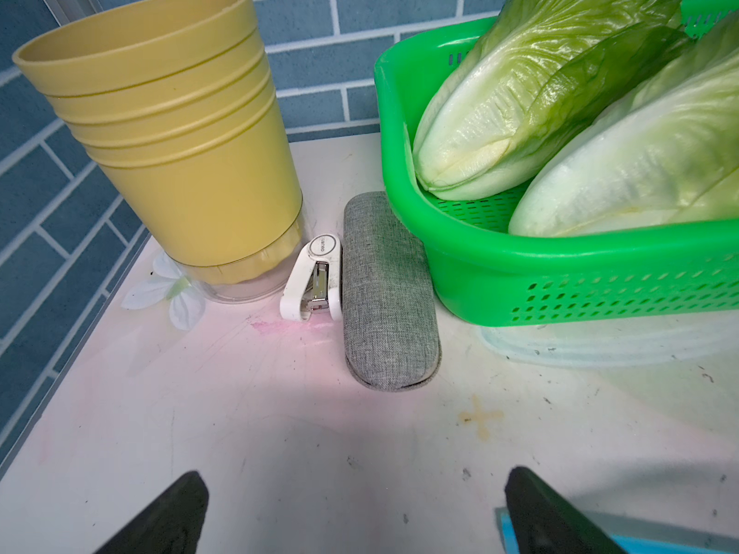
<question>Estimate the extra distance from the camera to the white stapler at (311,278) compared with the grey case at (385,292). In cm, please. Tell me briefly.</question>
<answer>Around 2.9 centimetres, I think.</answer>
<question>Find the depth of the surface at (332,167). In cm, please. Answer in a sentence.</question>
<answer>The camera is 35.1 centimetres from the surface at (332,167).</answer>
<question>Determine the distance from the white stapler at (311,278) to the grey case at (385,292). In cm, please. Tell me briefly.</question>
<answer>Looks like 5.9 centimetres.</answer>
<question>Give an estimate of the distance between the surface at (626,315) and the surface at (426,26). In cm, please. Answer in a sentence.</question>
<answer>The distance is about 30.8 centimetres.</answer>
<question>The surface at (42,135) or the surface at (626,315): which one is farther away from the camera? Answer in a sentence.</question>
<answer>The surface at (42,135) is farther.</answer>
